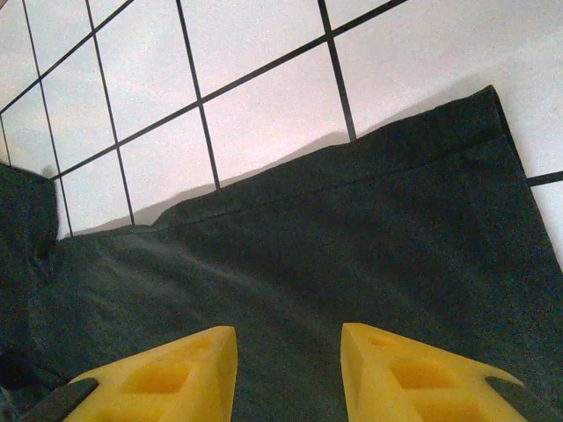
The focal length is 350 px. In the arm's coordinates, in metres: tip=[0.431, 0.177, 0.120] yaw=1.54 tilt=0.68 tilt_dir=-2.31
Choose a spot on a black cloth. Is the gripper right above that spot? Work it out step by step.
Black cloth: at (405, 230)
Spot straight below the gripper: (392, 272)
Error right in the picture ≈ 0.006 m
Error up in the picture ≈ 0.022 m
Picture right, in the arm's axes = (cos(yaw), sin(yaw)) = (cos(1.54), sin(1.54)) = (0.031, 1.000)
Picture up, in the arm's axes = (-sin(yaw), cos(yaw)) = (-1.000, 0.031)
Move = error right × picture right + error up × picture up = 0.006 × (0.031, 1.000) + 0.022 × (-1.000, 0.031) = (-0.022, 0.007) m
Target = tip + move = (0.431, 0.177) + (-0.022, 0.007) = (0.409, 0.184) m
Distance to move = √((-0.022)² + 0.007²) = 0.023 m
Lined up (within 0.02 m)? 0.023 ≥ 0.02, so no
